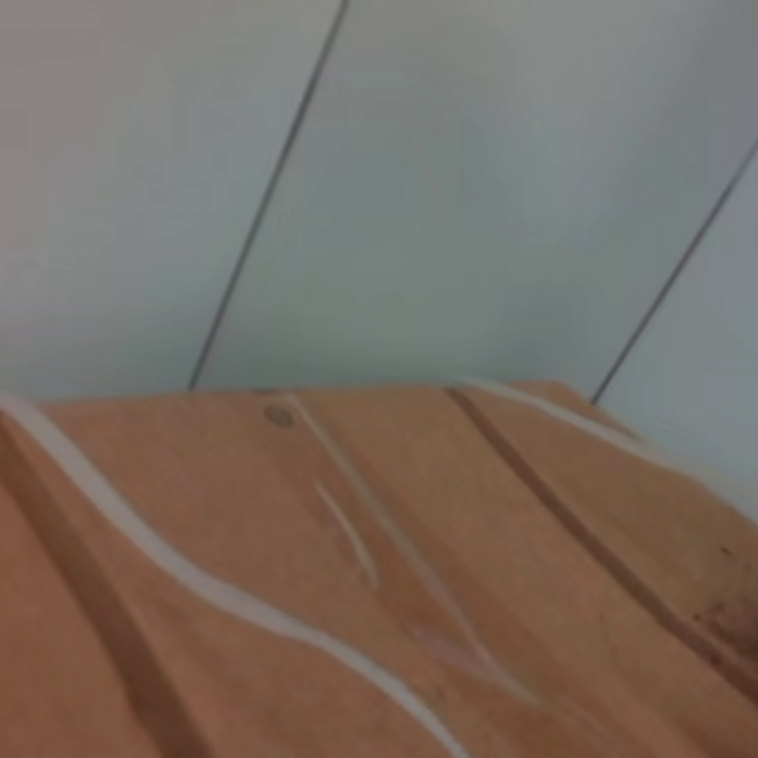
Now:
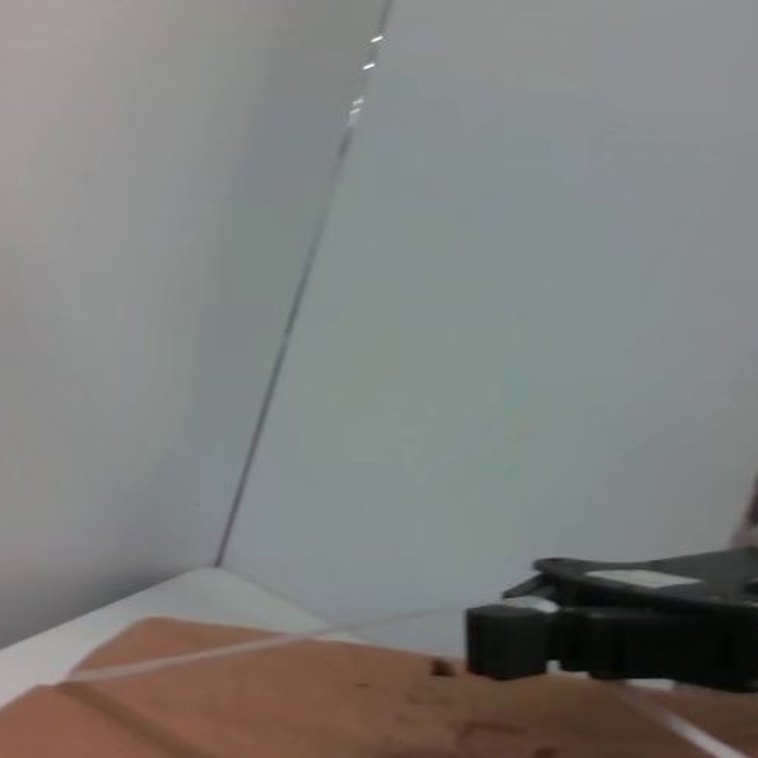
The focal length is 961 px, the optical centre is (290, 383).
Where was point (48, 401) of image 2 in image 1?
[480, 188]
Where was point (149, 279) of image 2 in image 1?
[615, 75]
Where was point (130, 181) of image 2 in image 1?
out of view
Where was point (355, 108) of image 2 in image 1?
out of view
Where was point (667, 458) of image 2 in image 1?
out of view
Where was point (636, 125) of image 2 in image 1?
out of view
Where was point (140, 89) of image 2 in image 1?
out of view
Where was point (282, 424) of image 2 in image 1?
[708, 271]
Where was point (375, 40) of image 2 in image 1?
out of view
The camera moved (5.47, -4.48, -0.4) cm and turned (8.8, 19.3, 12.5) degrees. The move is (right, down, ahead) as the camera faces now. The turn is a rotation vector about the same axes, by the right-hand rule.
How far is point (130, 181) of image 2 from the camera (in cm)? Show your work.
Same point in image 1: out of view, so can't triangulate
Depth ≈ 69.0 cm
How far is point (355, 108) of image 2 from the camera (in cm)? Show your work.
Same point in image 1: out of view, so can't triangulate
Depth ≈ 85.1 cm
